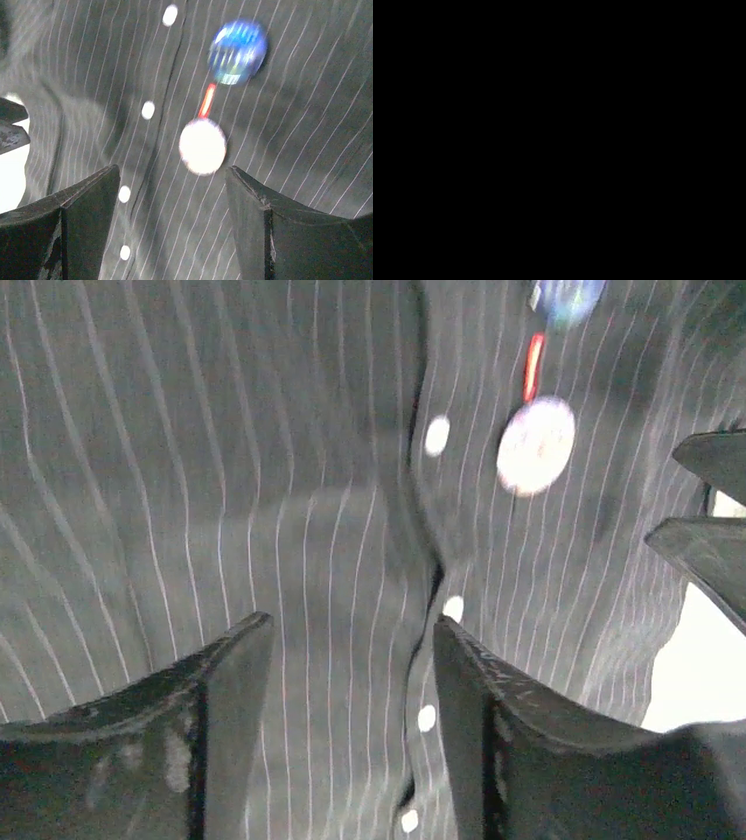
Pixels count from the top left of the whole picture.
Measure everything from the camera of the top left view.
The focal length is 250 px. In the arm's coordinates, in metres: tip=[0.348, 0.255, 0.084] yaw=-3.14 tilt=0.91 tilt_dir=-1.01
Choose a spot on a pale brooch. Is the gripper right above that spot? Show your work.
Pale brooch: pixel (202, 146)
Going straight down, the gripper lands at: (219, 153)
Offset right in the picture ≈ -0.016 m
Offset up in the picture ≈ 0.004 m
Picture right, in the arm's axes = (cos(yaw), sin(yaw)) = (cos(-3.14), sin(-3.14)) = (-1.000, -0.002)
Picture up, in the arm's axes = (-sin(yaw), cos(yaw)) = (0.002, -1.000)
Move = offset right × picture right + offset up × picture up = -0.016 × (-1.000, -0.002) + 0.004 × (0.002, -1.000) = (0.016, -0.004) m
Target = tip + move = (0.348, 0.255) + (0.016, -0.004) = (0.364, 0.251) m
Distance to move = √(0.016² + (-0.004)²) = 0.016 m
Lined up (within 0.02 m)? 0.016 < 0.02, so yes
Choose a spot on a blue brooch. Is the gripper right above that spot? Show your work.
Blue brooch: pixel (237, 51)
Going straight down, the gripper lands at: (219, 153)
Offset right in the picture ≈ 0.013 m
Offset up in the picture ≈ 0.076 m
Picture right, in the arm's axes = (cos(yaw), sin(yaw)) = (cos(-3.14), sin(-3.14)) = (-1.000, -0.002)
Picture up, in the arm's axes = (-sin(yaw), cos(yaw)) = (0.002, -1.000)
Move = offset right × picture right + offset up × picture up = 0.013 × (-1.000, -0.002) + 0.076 × (0.002, -1.000) = (-0.013, -0.076) m
Target = tip + move = (0.348, 0.255) + (-0.013, -0.076) = (0.335, 0.179) m
Distance to move = √((-0.013)² + (-0.076)²) = 0.077 m
Lined up (within 0.02 m)? 0.077 ≥ 0.02, so no
